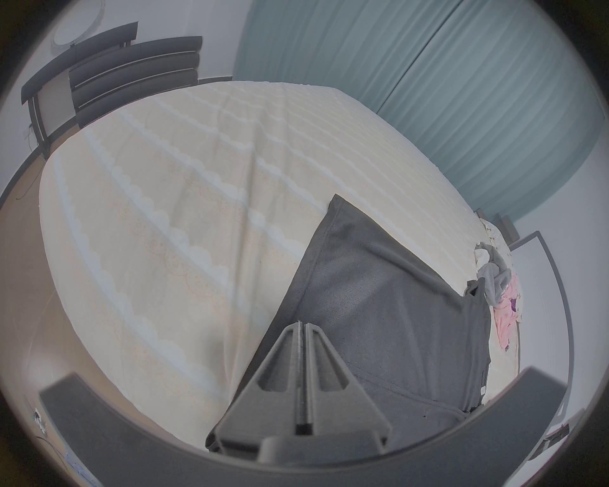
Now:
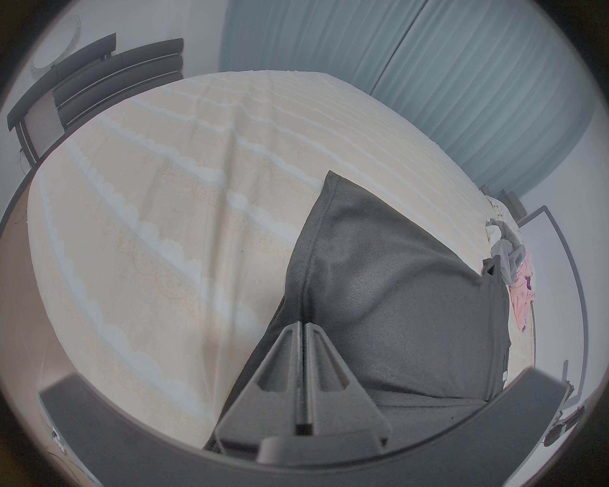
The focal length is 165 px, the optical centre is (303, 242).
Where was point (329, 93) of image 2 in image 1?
[339, 112]
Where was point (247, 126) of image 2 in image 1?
[265, 146]
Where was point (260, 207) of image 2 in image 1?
[275, 225]
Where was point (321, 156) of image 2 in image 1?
[328, 181]
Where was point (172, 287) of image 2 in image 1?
[200, 287]
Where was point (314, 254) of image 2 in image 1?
[317, 268]
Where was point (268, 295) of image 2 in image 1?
[279, 298]
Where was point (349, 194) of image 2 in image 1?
[348, 219]
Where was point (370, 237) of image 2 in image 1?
[363, 256]
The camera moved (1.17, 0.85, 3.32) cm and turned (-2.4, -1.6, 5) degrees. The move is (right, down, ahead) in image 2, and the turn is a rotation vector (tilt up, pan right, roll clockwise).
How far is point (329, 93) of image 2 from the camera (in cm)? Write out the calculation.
Same point in image 1: (339, 112)
Lens distortion: too large to triangulate
Depth by eye ≈ 45.8 cm
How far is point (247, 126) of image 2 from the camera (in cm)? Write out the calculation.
Same point in image 1: (265, 146)
Lens distortion: too large to triangulate
Depth by eye ≈ 20.1 cm
